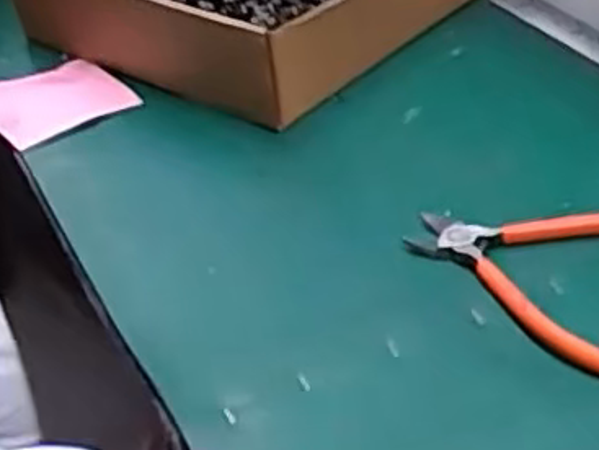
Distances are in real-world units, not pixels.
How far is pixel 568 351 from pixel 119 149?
313 mm

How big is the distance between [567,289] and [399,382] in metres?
0.103

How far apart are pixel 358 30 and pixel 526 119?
15.1 cm

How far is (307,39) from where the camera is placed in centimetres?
67.4

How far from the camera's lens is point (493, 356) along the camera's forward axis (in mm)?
479

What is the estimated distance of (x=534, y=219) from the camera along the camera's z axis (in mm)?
541

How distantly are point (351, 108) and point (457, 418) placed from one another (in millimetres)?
263

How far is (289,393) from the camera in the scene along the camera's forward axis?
0.478 metres

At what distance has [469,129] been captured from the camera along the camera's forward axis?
62.2 cm

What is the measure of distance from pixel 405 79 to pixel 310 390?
27.3cm

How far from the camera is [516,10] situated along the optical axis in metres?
0.721

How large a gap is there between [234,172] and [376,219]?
9.9 cm

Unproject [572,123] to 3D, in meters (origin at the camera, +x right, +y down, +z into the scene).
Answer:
(0.166, -0.062, 0.615)

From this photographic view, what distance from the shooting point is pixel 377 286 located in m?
0.520

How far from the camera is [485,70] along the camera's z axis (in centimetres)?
67.6

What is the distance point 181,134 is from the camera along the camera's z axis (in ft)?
2.161

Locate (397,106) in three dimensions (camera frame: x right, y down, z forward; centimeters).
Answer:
(6.2, -7.5, 65.3)

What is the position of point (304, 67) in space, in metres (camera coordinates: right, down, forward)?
(0.004, -0.104, 0.692)
